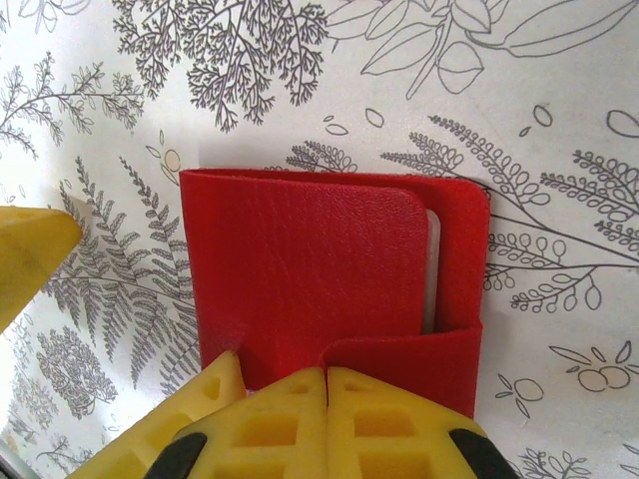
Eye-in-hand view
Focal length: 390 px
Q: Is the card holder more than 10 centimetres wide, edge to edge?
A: No.
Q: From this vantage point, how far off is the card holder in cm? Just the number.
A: 9.4
